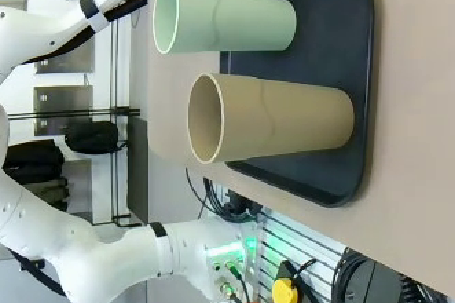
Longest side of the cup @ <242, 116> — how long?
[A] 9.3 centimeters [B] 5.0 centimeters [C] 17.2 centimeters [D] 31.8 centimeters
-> C
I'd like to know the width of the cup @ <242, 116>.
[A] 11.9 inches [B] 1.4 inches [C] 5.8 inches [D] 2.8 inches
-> D
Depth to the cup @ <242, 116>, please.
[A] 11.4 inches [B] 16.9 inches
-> B
